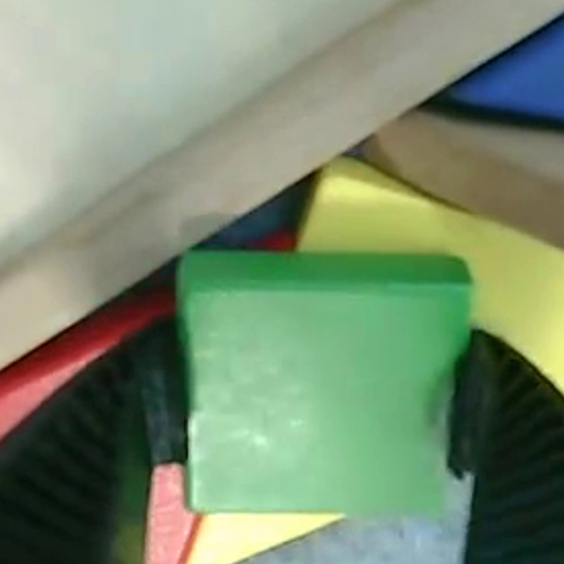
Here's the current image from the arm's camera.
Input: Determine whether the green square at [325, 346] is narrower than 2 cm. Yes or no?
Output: no
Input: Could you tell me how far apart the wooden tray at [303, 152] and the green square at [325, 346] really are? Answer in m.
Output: about 0.023 m
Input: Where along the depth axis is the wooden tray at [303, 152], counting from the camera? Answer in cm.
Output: about 10.9 cm
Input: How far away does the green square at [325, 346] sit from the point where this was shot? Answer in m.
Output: about 0.109 m
